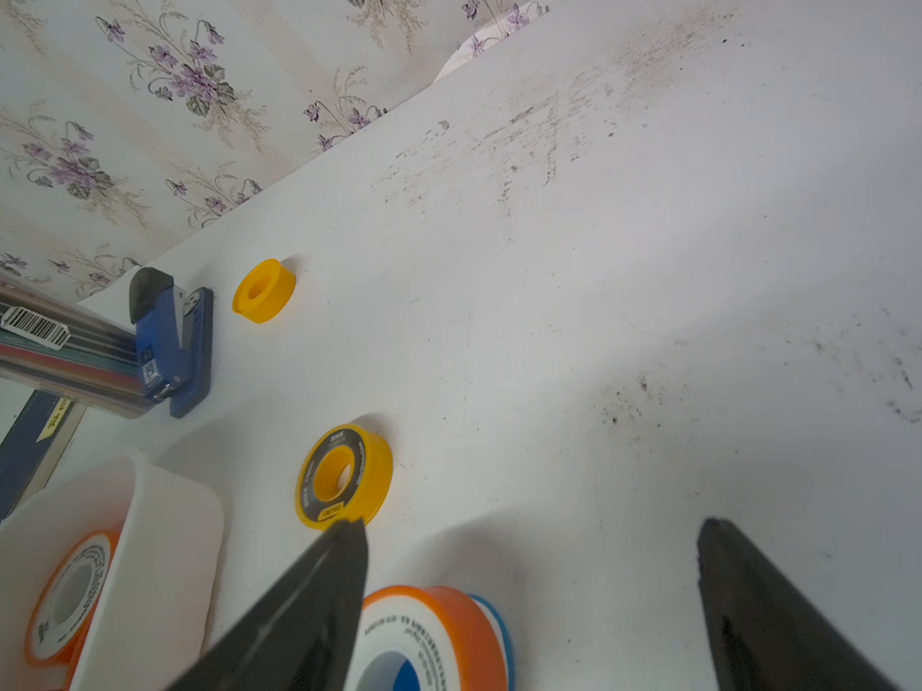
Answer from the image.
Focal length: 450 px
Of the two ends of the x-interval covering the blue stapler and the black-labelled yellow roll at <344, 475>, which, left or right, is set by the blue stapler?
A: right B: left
B
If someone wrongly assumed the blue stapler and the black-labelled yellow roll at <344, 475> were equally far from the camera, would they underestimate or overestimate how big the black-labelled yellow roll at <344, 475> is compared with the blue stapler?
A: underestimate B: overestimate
B
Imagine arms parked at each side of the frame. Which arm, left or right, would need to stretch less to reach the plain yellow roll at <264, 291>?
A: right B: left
B
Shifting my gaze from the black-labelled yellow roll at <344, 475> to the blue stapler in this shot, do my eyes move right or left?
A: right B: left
B
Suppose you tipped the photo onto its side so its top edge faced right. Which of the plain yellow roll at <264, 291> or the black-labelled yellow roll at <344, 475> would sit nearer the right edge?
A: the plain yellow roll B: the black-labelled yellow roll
A
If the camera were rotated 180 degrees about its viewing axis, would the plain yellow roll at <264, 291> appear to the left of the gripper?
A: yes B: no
B
